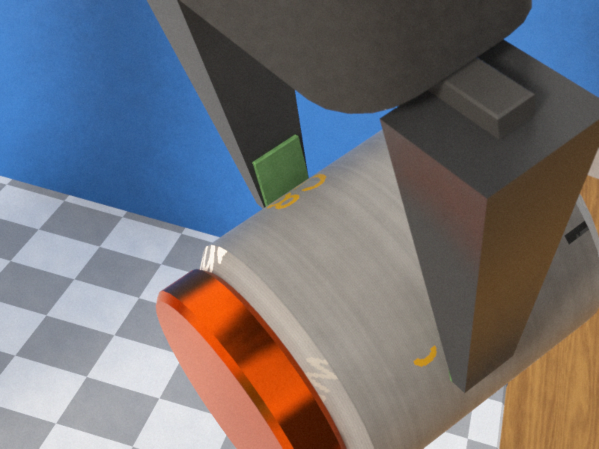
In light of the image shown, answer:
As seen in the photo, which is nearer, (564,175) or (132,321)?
(564,175)

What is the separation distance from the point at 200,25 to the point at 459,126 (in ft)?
0.33

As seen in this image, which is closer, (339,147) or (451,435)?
(451,435)

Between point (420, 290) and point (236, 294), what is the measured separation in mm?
47

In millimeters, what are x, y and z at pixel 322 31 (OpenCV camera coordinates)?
(4, -34, 202)

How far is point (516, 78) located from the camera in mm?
224

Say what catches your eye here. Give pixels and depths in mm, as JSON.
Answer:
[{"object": "jar", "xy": [344, 318], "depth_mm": 290}]

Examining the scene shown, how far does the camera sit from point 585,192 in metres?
2.93

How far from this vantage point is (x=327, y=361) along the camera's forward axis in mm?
286

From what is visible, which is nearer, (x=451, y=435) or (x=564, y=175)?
(x=564, y=175)

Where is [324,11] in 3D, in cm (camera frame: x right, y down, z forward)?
(0.4, -3.6, 19.8)

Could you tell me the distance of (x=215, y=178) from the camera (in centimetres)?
82.3

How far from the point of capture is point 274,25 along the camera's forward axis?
21.3 cm

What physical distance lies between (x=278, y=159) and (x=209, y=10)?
0.344ft

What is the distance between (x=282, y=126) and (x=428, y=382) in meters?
0.09

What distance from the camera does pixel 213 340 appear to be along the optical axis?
29.0cm

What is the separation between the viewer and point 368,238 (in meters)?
0.30

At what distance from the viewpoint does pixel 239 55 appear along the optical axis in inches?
12.20
